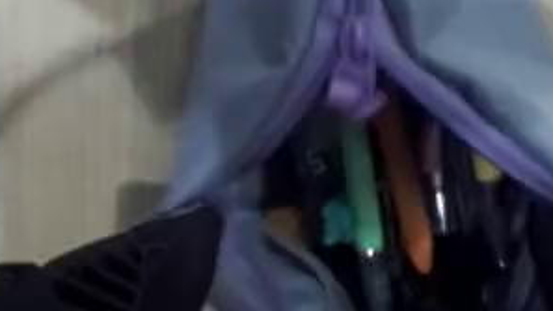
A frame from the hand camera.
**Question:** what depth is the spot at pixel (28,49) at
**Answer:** 26.3 centimeters

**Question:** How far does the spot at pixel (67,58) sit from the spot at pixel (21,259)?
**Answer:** 8.2 centimeters

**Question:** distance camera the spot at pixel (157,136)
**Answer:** 26.9 centimeters

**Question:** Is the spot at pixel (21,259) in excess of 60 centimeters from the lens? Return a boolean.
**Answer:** false

